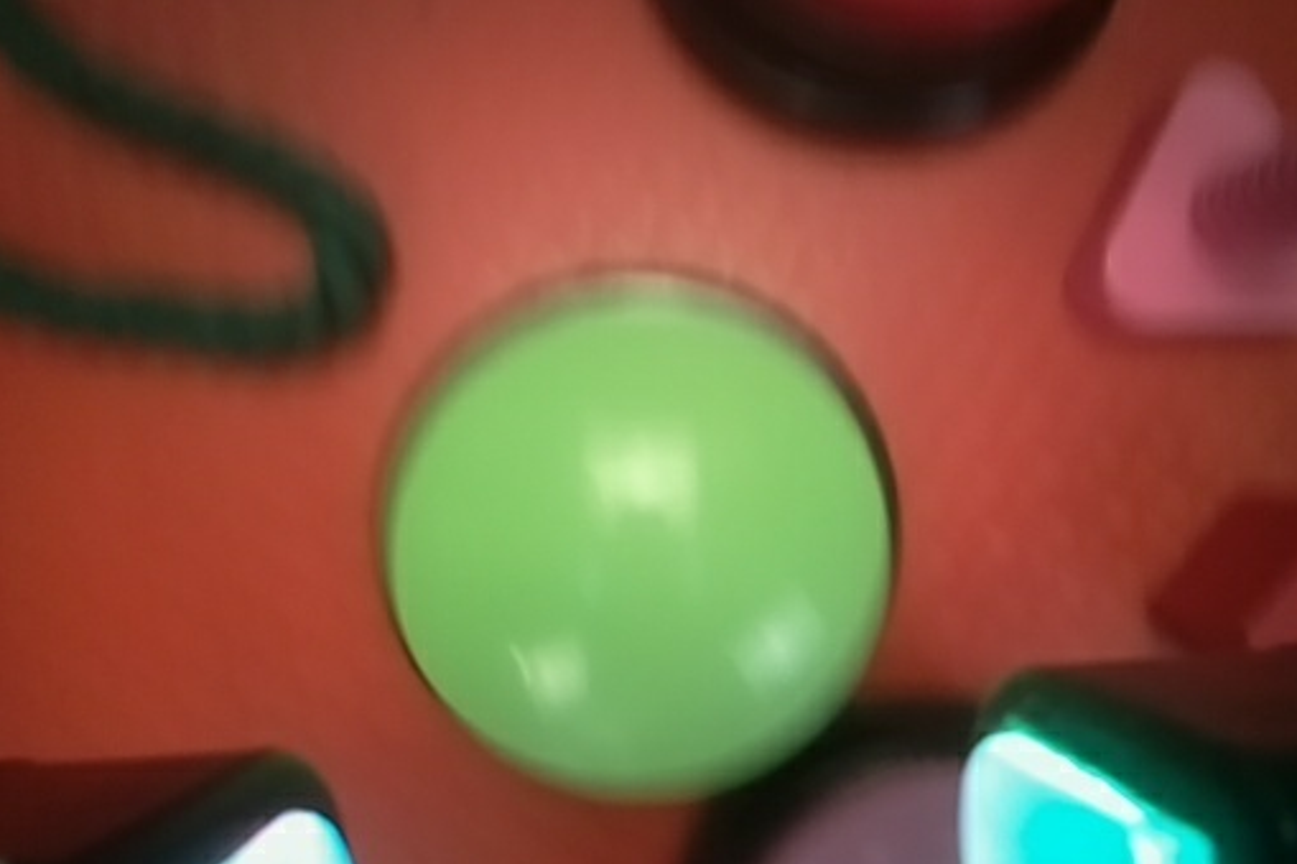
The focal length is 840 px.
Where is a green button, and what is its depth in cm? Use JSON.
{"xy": [638, 518], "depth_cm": 11.7}
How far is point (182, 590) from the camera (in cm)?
14.9
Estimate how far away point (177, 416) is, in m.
0.15
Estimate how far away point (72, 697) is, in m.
0.15
